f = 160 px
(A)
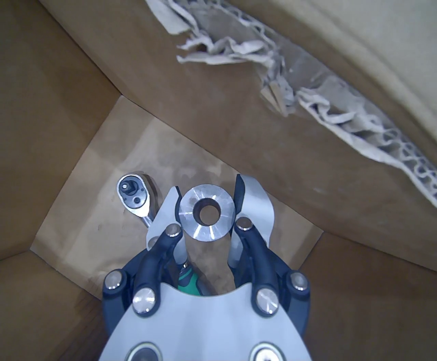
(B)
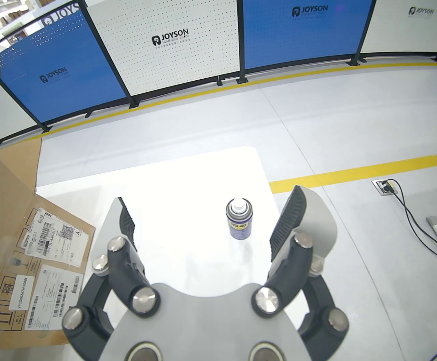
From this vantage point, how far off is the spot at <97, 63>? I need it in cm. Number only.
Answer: 175.1
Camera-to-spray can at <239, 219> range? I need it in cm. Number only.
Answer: 26.4
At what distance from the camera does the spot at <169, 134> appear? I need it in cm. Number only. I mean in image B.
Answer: 167.5
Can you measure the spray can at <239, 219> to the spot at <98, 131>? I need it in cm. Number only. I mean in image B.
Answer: 233.5
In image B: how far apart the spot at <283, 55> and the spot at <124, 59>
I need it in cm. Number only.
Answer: 185.0
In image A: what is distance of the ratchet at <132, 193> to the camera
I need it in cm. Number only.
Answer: 16.3
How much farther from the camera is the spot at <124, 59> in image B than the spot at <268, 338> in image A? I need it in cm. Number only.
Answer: 169.1
